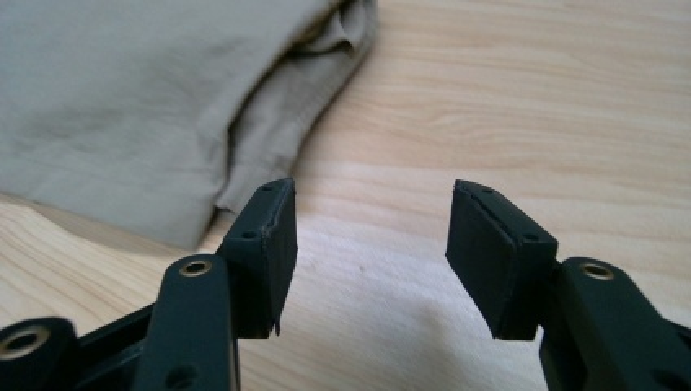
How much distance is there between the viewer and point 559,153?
16.2cm

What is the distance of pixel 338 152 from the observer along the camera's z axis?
173 millimetres

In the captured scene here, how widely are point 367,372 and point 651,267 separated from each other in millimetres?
108

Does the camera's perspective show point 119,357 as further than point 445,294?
No

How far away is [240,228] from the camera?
0.245ft

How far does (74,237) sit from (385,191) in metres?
0.138

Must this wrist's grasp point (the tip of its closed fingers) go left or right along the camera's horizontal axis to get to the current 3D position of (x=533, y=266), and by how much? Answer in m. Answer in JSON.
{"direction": "right", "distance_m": 0.029}

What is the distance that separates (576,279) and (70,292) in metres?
0.169

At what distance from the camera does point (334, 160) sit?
6.67 inches

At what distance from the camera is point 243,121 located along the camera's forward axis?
0.147m

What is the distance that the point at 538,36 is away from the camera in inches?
8.64

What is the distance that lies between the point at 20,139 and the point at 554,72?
282 mm

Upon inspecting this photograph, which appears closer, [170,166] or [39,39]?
[170,166]

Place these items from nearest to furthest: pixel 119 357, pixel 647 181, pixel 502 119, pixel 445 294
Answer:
pixel 119 357, pixel 445 294, pixel 647 181, pixel 502 119

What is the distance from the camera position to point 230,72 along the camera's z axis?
151 mm

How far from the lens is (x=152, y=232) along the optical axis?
14.8 centimetres

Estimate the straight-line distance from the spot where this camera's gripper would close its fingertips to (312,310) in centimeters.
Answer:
4.3

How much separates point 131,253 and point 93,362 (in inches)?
3.86

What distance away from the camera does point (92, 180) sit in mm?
160

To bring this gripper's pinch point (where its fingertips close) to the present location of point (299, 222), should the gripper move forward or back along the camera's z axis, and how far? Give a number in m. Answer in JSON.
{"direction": "forward", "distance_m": 0.038}

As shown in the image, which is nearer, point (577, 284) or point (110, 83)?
point (577, 284)

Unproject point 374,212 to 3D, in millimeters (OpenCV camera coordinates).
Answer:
(12, 7, 150)

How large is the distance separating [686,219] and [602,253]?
4.0cm

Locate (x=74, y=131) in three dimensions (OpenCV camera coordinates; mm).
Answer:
(-128, -30, 167)

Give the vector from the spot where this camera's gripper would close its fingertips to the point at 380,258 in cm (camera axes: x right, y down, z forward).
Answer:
(0.5, 1.8, 2.5)

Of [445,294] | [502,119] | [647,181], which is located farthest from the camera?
[502,119]

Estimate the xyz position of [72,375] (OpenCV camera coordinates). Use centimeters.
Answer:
(-4.3, 2.8, 5.5)
